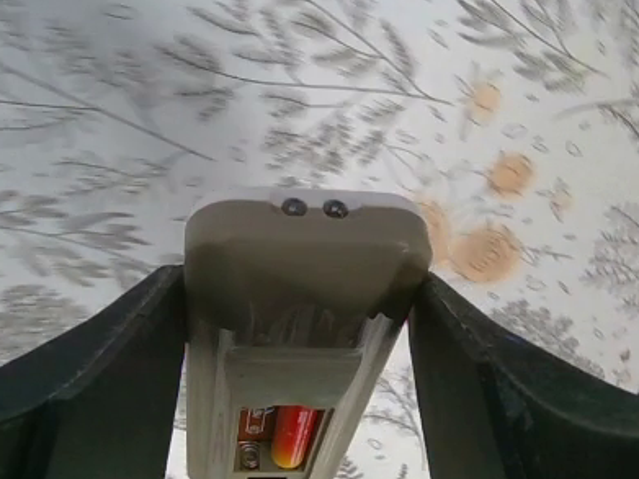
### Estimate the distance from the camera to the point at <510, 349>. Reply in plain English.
Roughly 9.8 cm.

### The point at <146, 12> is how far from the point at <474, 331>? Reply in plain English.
Roughly 18.2 cm.

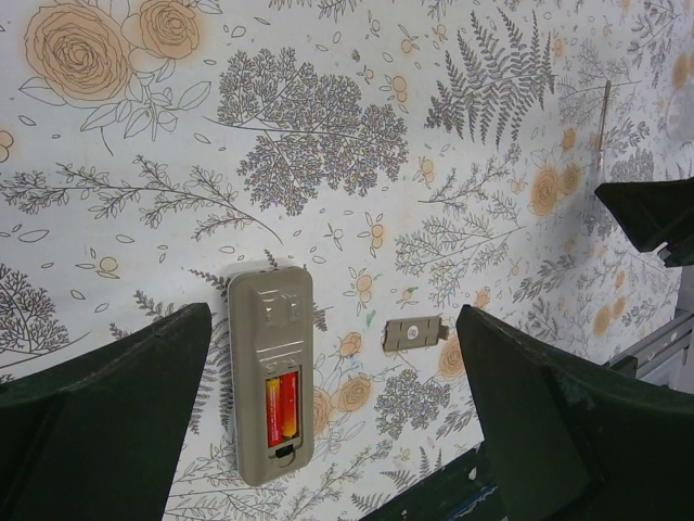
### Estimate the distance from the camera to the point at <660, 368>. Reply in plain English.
Roughly 65.3 cm.

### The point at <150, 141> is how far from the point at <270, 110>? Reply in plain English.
Roughly 6.5 cm.

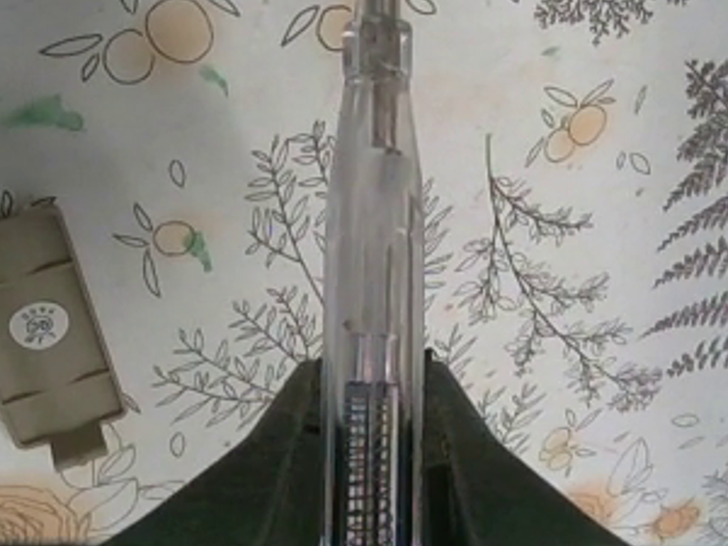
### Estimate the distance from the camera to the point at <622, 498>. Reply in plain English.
Roughly 31.1 cm.

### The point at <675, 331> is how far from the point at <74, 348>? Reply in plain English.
Roughly 16.5 cm.

